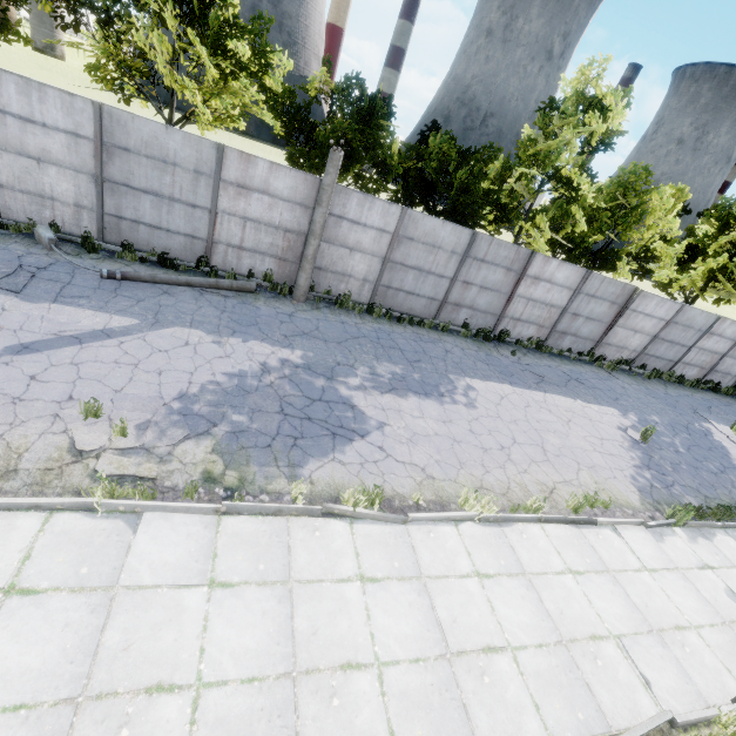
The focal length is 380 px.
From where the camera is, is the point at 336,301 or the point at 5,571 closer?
the point at 5,571

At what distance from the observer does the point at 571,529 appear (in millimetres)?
7638

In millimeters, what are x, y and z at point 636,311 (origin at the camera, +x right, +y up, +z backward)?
(12308, 2574, -17331)

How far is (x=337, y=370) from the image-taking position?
981 centimetres

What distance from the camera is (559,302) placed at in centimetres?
1642

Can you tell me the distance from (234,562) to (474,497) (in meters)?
4.27

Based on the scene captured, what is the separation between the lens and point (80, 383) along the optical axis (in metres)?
6.58

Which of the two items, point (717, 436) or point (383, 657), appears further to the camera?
point (717, 436)

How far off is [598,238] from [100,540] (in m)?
26.8

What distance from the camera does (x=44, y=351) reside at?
693 centimetres

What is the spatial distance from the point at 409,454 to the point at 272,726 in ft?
16.0

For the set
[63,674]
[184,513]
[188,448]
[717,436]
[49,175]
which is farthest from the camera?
[717,436]

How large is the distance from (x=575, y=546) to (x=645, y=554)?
1737 millimetres

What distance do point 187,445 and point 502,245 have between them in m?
13.1

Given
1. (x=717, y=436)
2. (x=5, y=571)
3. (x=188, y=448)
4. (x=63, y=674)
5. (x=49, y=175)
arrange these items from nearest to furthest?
(x=63, y=674)
(x=5, y=571)
(x=188, y=448)
(x=49, y=175)
(x=717, y=436)

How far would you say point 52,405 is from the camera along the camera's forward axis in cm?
601

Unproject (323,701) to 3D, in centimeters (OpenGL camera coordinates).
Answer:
(-48, -359, -403)

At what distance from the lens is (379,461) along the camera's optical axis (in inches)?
293

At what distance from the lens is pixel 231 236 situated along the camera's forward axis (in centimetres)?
1214

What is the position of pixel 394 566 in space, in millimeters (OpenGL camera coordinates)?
(402, -2988, -5650)

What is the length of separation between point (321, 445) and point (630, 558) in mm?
6572

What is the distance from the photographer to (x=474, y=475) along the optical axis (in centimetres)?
805
